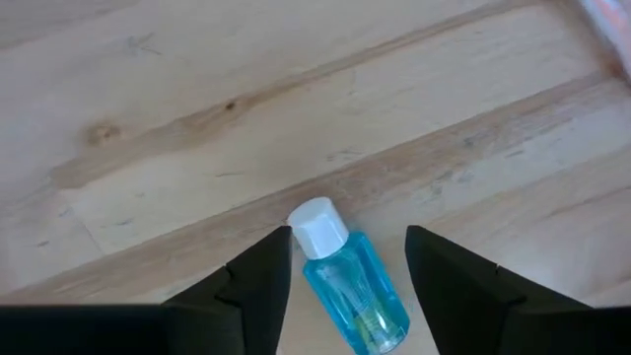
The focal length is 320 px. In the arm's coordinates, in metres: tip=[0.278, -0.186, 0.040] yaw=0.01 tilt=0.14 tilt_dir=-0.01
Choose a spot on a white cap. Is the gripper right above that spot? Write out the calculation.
White cap: at (318, 229)
Where the gripper would land: (324, 183)
Error right in the image ≈ -0.006 m
Error up in the image ≈ -0.012 m
Image right, in the arm's axes = (cos(yaw), sin(yaw)) = (cos(0.01), sin(0.01)) = (1.000, 0.010)
Image up, in the arm's axes = (-sin(yaw), cos(yaw)) = (-0.010, 1.000)
Move = error right * image right + error up * image up = -0.006 * (1.000, 0.010) + (-0.012) * (-0.010, 1.000) = (-0.006, -0.012) m
Goal = tip + move = (0.278, -0.186) + (-0.006, -0.012) = (0.272, -0.198) m
Length of the move = sqrt((-0.006)^2 + (-0.012)^2) = 0.013 m
Lined up (within 0.02 m)? 0.013 < 0.02, so yes
